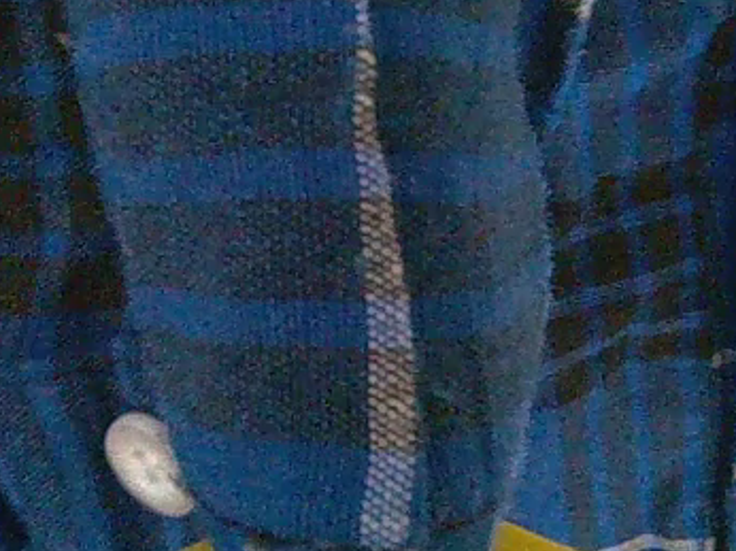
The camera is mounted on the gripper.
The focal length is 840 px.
1. Distance of the surface at (624, 235) from the lens?
a: 5.0 inches b: 7.4 inches
a
2. Say whether the surface at (688, 360) sits closer to the lens than the surface at (30, 303) does.
a: No b: Yes
a
3. So how far away from us is the surface at (726, 428) in this picture?
a: 5.6 inches b: 2.6 inches
a
